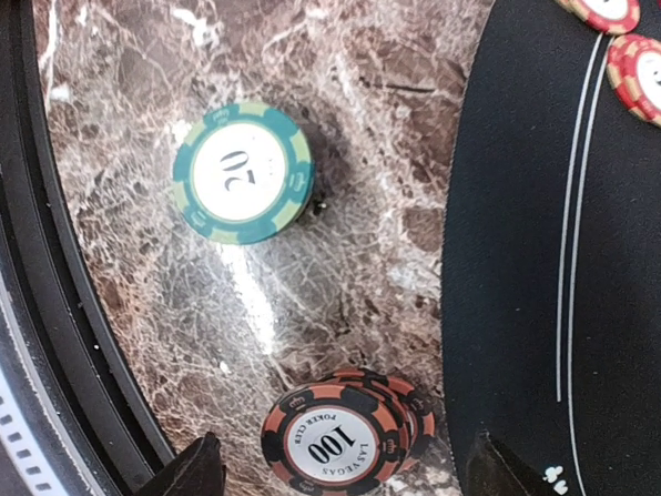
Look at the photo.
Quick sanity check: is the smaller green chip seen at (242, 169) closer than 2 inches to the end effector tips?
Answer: nope
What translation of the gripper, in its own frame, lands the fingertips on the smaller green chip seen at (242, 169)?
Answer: left by 1.1 inches; up by 2.7 inches; forward by 1.4 inches
